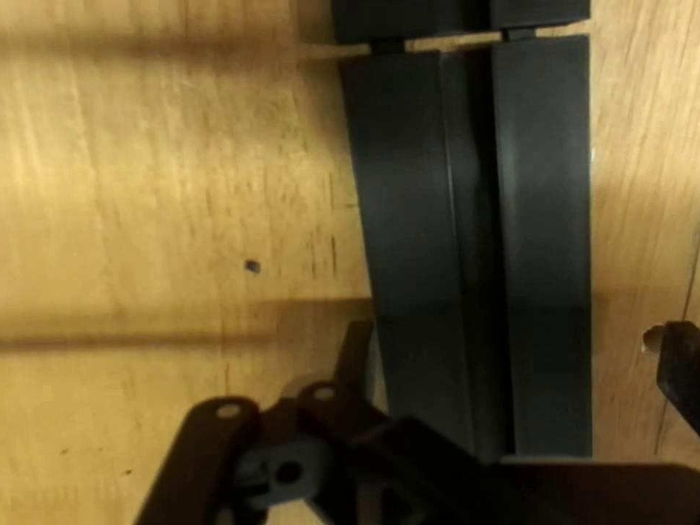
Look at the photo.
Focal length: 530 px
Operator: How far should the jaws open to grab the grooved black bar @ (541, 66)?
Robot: I'd estimate 2.5 cm.
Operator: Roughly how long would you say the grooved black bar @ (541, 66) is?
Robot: Around 12.7 cm long.
